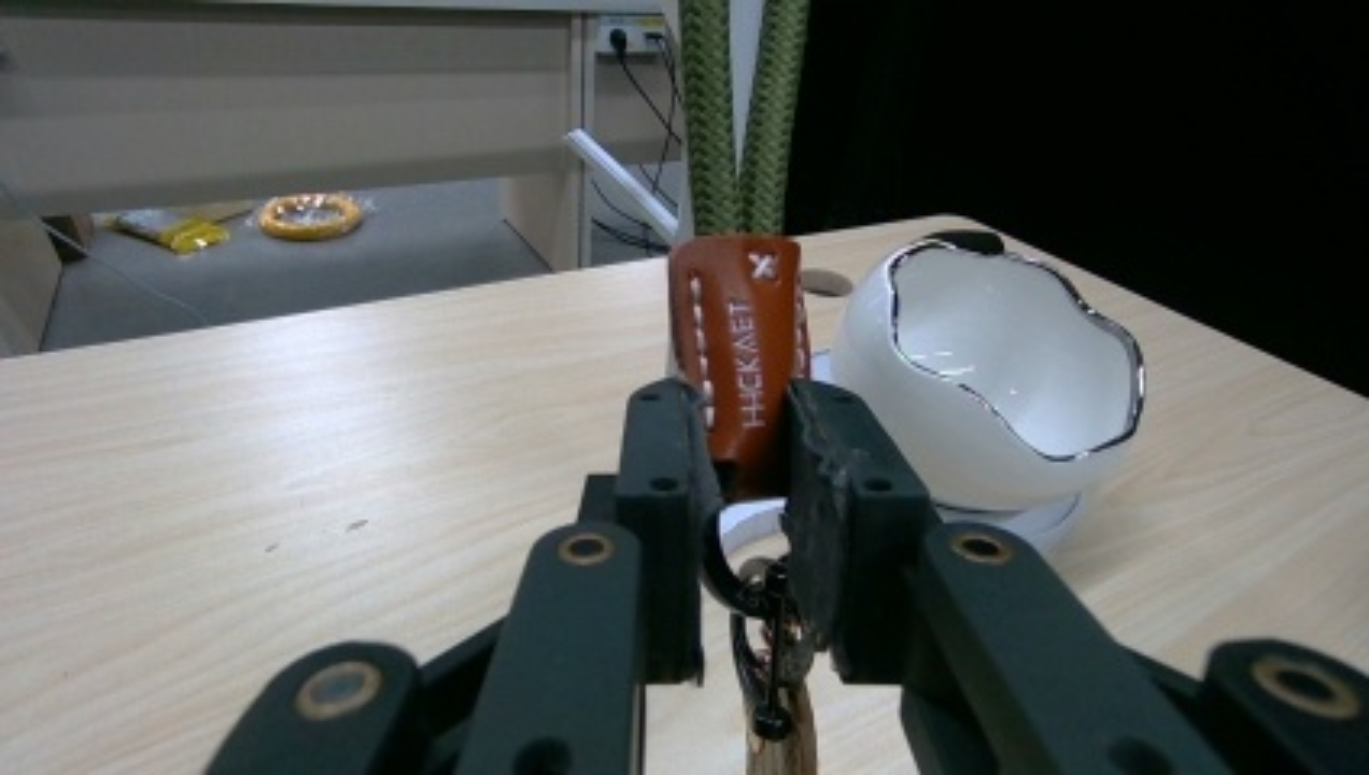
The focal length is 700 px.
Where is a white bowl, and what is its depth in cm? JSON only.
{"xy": [996, 376], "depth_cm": 36.9}
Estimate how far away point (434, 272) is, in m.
1.91
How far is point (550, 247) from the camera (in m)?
1.94
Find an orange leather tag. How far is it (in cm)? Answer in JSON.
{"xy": [737, 321], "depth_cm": 10.9}
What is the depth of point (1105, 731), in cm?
4.8
